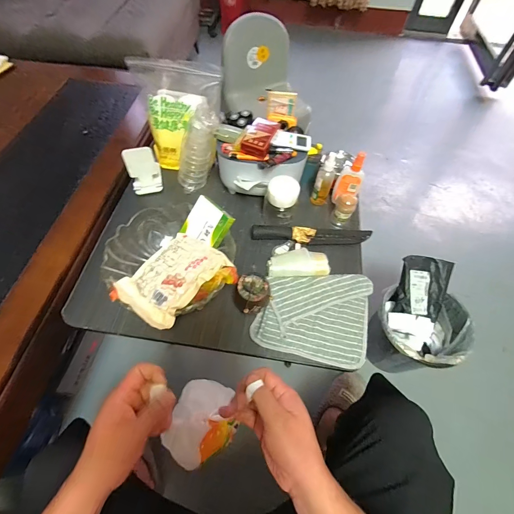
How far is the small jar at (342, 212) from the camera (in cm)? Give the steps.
Edges: (349, 193), (338, 228)
True span ≈ 8.6 cm
Apparent span = √((349 − 338)² + (228 − 193)²) = 37 px
Focal length ≈ 290 px
Depth = focal length × true span / apparent span = 290 × 8.6 / 37 = 67.4 cm
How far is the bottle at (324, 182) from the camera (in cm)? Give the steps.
Edges: (333, 152), (316, 205)
True span ≈ 13.4 cm
Apparent span = √((333 − 316)² + (205 − 152)²) = 56 px
Depth = focal length × true span / apparent span = 290 × 13.4 / 56 = 69.4 cm
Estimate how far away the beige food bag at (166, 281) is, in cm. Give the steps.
Edges: (135, 313), (208, 244)
True span ≈ 17.2 cm
Apparent span = √((208 − 135)² + (313 − 244)²) = 100 px
Depth = focal length × true span / apparent span = 290 × 17.2 / 100 = 49.9 cm
